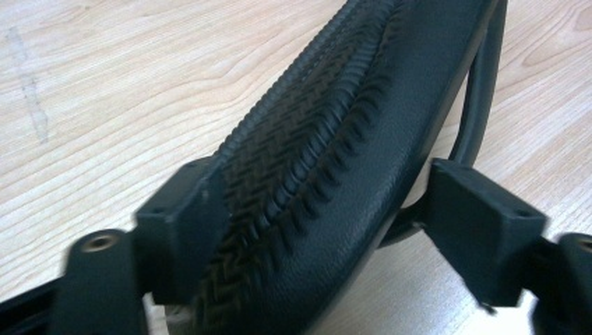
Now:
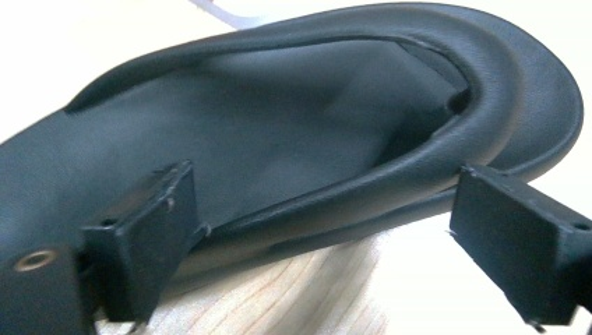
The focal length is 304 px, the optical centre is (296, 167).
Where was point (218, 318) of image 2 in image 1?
[182, 119]
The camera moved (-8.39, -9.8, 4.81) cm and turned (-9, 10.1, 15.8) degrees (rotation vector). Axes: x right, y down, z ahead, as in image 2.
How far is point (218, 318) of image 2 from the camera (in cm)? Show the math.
Match in image 1: (182, 119)
Lens distortion: small
Without the rotation = (182, 119) rotated by (9, -10.1, -15.8) degrees = (94, 108)
Disparity in y = 108 - 318 = -210 px
Pixels from centre = 108 - 167 = -59 px
Depth = (focal length × move down - pixels from centre × move ahead) / disparity = (304 × (-9.8) - (-59) × 4.81) / (-210) = (-2979.2 - (-283.79)) / (-210) = -2695.41 / (-210) = 12.8 cm
